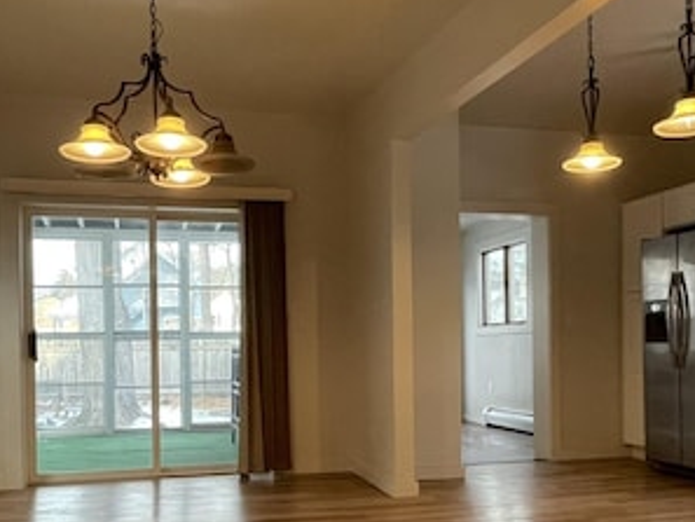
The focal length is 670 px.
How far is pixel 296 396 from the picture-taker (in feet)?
17.8

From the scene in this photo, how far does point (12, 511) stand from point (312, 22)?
11.7ft

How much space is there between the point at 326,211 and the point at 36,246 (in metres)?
2.33

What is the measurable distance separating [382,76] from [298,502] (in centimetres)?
303

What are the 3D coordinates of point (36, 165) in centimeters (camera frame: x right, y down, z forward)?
(-239, -70, 511)

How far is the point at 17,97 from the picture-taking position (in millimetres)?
5142

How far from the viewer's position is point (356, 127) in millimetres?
5491

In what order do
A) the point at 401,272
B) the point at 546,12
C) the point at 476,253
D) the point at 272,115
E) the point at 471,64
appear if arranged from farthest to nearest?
the point at 476,253 → the point at 272,115 → the point at 401,272 → the point at 471,64 → the point at 546,12

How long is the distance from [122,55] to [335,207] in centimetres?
204

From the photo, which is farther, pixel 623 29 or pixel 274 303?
pixel 274 303

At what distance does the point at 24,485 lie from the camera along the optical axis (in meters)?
4.72

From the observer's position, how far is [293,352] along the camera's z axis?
17.9 feet

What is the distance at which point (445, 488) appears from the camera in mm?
4758

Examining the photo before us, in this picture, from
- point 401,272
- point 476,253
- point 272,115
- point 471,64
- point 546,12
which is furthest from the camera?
point 476,253

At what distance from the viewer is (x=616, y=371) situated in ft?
20.2

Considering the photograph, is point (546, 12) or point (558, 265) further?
point (558, 265)

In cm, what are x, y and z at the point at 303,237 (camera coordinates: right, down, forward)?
(-39, -16, 560)

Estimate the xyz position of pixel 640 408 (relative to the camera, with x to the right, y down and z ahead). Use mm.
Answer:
(2576, 1340, 5928)

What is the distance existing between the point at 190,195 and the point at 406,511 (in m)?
2.94

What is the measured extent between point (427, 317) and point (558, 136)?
88.4 inches

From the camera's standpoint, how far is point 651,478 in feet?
16.7

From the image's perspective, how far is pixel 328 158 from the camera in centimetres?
577
